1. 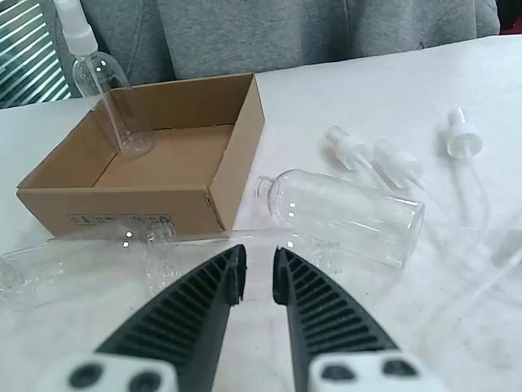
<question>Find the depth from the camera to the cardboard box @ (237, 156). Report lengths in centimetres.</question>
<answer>30.4</answer>
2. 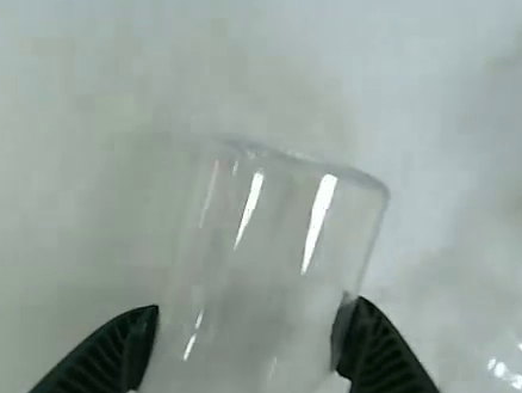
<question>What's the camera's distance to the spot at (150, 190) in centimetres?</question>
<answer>15.5</answer>
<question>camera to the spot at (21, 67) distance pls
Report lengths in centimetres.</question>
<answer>15.3</answer>
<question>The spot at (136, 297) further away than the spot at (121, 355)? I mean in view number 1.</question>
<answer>Yep.</answer>
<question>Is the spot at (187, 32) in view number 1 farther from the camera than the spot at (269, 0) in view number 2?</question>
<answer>Yep.</answer>
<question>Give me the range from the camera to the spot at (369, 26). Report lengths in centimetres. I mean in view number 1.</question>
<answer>47.3</answer>
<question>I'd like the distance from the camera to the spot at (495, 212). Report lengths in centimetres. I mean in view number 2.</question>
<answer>14.3</answer>
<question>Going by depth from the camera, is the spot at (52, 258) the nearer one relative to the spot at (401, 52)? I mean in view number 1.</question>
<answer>Yep.</answer>
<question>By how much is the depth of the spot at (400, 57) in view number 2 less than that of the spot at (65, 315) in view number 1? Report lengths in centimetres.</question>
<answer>10.9</answer>
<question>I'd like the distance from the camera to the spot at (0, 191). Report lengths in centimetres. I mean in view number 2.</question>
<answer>15.6</answer>
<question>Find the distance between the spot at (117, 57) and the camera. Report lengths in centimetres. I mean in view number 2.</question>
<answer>15.3</answer>
